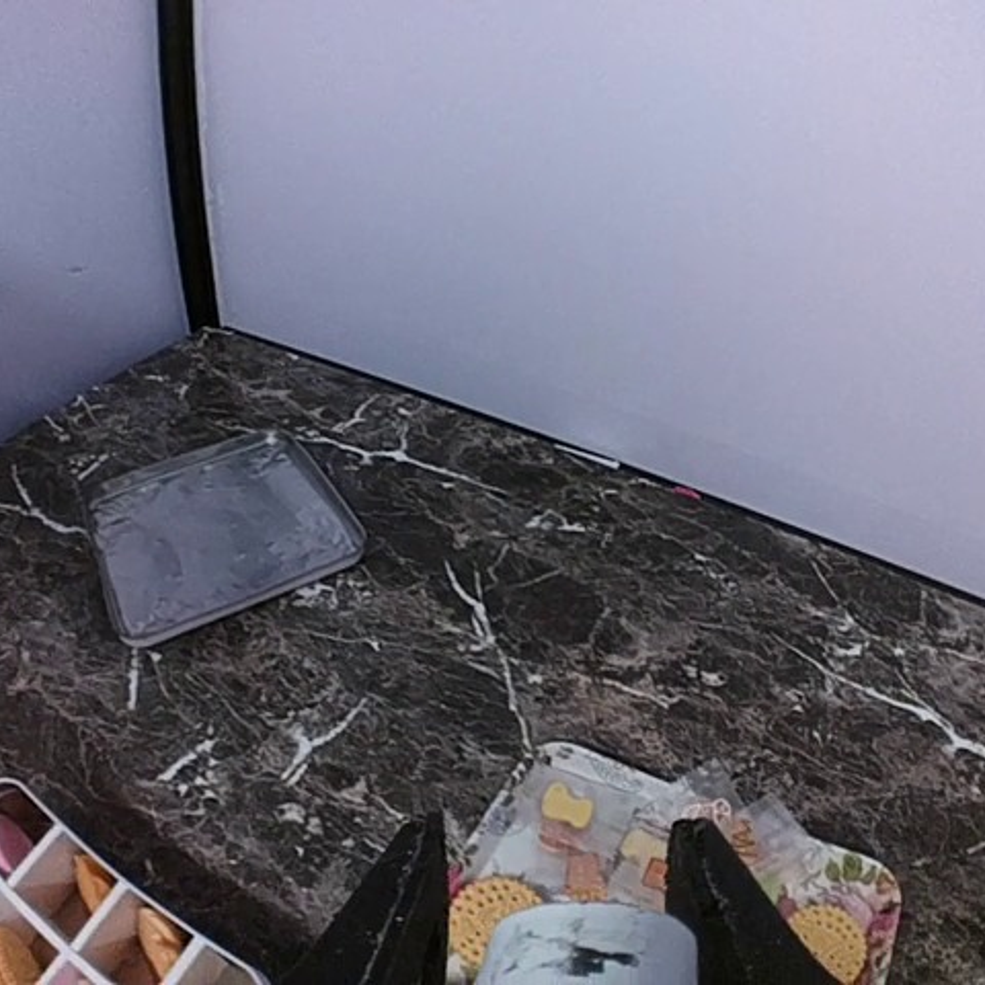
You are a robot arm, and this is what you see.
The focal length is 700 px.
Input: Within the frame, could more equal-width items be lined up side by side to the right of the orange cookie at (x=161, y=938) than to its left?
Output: yes
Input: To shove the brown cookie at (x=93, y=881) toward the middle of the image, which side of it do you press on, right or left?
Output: left
